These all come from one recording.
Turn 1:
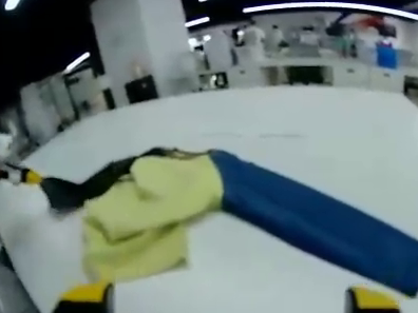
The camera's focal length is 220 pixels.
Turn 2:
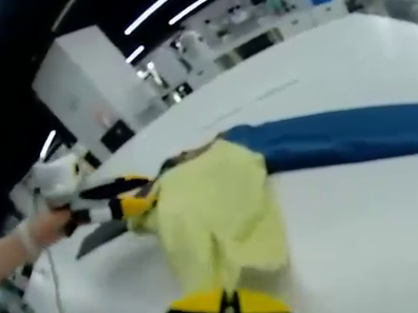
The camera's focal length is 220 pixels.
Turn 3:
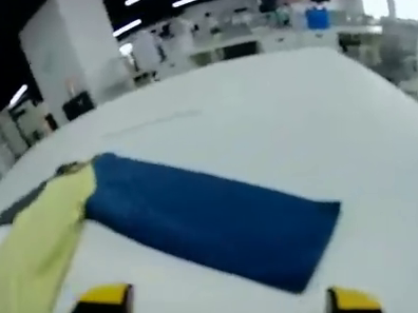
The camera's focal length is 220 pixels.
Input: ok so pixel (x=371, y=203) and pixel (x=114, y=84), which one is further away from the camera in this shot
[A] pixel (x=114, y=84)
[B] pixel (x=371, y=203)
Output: A
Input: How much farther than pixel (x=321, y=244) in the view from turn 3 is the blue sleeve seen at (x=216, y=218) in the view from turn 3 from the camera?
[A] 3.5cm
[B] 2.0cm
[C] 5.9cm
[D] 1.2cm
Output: C
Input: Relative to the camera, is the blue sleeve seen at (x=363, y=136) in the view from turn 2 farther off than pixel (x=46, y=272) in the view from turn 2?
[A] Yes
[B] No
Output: B
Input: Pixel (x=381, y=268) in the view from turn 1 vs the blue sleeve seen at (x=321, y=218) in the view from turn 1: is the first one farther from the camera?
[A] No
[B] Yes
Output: A
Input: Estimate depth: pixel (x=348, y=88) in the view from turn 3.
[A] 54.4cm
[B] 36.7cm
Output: B
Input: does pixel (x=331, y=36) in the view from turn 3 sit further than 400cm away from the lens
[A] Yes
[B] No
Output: B
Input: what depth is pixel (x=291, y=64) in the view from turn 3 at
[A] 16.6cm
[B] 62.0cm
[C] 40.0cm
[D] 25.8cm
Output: B
